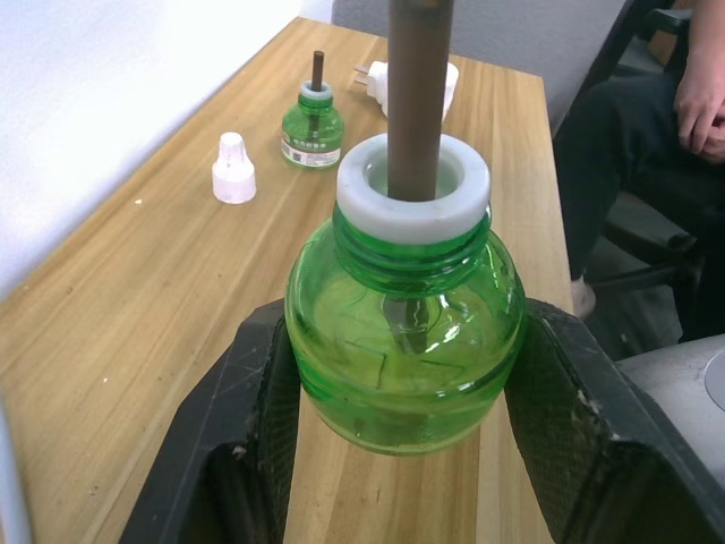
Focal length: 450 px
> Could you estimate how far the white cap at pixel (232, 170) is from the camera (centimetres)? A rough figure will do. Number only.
25
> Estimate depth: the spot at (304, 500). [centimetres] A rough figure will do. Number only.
16
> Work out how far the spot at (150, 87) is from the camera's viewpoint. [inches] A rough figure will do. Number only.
11
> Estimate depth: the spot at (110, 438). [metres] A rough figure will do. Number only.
0.16
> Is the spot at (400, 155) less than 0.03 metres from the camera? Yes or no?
no
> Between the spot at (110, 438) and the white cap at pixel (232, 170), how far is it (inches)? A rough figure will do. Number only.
6
